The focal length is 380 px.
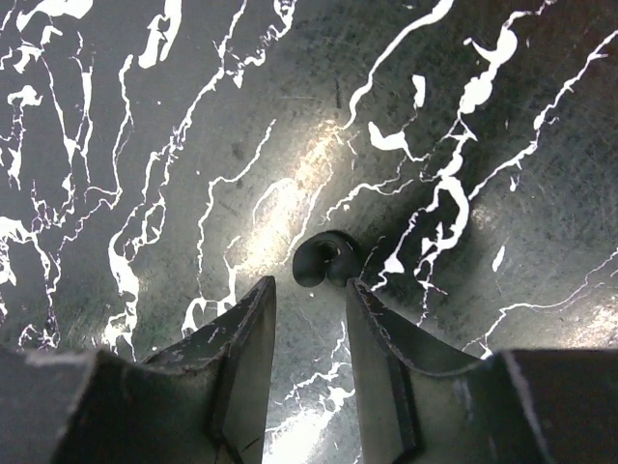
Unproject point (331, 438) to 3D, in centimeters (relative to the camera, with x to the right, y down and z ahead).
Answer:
(0.9, 9.9, 18.4)

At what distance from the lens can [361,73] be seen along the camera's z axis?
14.2 centimetres

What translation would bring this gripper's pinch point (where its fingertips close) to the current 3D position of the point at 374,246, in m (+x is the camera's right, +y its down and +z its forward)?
(0.027, -0.015, 0.007)

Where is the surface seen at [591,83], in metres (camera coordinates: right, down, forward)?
(0.091, -0.050, 0.122)

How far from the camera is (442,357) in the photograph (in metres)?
0.072

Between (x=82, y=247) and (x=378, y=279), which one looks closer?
(x=378, y=279)

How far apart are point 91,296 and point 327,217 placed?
14.7 cm

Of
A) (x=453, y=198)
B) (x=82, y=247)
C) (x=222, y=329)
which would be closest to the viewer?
(x=222, y=329)

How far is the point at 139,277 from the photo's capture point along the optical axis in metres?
0.198

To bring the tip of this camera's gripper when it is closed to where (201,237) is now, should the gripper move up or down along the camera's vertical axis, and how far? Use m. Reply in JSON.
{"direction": "up", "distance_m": 0.019}

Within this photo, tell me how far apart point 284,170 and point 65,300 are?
15.9 cm

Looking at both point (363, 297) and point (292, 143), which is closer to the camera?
point (363, 297)

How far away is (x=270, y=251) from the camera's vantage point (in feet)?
0.561

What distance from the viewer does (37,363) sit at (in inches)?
1.31

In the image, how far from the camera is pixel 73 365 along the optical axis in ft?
0.110

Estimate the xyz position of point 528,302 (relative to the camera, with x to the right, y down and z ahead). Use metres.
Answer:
(0.082, 0.025, 0.143)

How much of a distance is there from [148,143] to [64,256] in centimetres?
9.0

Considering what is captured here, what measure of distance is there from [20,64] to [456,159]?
0.215 metres

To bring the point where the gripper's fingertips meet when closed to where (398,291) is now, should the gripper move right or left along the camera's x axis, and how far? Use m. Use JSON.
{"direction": "right", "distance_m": 0.037}

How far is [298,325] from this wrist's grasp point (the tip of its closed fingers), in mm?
34

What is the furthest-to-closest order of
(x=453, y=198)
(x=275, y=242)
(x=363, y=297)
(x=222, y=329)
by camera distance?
(x=275, y=242)
(x=453, y=198)
(x=363, y=297)
(x=222, y=329)

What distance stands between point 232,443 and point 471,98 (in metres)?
0.130

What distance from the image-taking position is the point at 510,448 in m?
0.033

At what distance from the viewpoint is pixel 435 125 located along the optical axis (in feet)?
0.455

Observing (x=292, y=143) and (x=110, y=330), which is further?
(x=110, y=330)

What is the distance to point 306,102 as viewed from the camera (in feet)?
0.496

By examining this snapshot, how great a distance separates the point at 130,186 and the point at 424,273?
0.474ft
